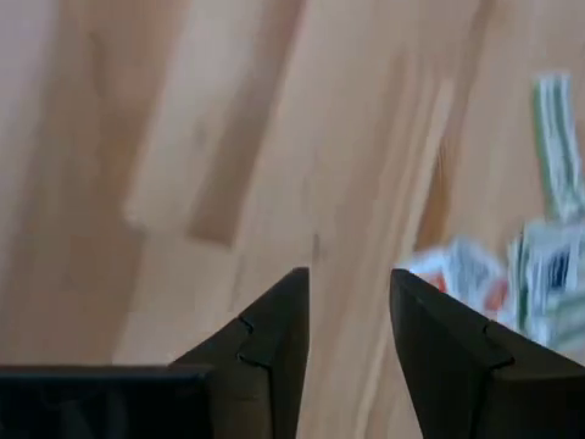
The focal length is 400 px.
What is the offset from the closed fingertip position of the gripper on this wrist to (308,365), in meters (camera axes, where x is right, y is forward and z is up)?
(-0.009, 0.071, -0.047)

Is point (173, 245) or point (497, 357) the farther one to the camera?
point (173, 245)

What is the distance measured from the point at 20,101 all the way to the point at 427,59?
177 mm

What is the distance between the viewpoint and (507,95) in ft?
0.716

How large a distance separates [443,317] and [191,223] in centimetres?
11.2

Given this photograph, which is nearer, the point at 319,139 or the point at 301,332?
the point at 301,332

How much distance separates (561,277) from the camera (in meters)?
0.232

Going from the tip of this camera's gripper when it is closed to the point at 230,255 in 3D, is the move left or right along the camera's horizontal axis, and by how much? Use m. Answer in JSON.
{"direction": "left", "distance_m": 0.042}

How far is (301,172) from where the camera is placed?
0.176m

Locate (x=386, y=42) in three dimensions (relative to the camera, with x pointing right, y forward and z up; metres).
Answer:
(0.046, 0.190, 0.086)

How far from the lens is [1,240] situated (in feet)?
0.455

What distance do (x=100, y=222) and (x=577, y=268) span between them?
0.272 meters

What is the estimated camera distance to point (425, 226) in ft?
0.657

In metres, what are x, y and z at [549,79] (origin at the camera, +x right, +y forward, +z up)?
(0.156, 0.230, 0.085)

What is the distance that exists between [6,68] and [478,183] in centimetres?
21.5

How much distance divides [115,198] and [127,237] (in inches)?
0.60

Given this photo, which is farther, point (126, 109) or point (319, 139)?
point (319, 139)

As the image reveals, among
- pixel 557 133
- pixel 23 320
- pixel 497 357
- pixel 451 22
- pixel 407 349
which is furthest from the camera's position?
pixel 557 133

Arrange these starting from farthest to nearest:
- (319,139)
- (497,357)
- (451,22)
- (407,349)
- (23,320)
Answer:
(451,22), (319,139), (23,320), (407,349), (497,357)

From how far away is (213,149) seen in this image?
0.533ft

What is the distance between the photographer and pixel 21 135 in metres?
0.140

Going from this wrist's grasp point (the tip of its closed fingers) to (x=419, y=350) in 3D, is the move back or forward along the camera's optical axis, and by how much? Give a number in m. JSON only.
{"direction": "back", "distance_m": 0.028}

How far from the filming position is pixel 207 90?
0.161 meters

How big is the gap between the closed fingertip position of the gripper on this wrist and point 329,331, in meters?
0.080

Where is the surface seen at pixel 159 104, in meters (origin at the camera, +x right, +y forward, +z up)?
(-0.051, 0.155, 0.044)

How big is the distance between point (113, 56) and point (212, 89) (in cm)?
3.7

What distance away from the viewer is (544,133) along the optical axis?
0.748ft
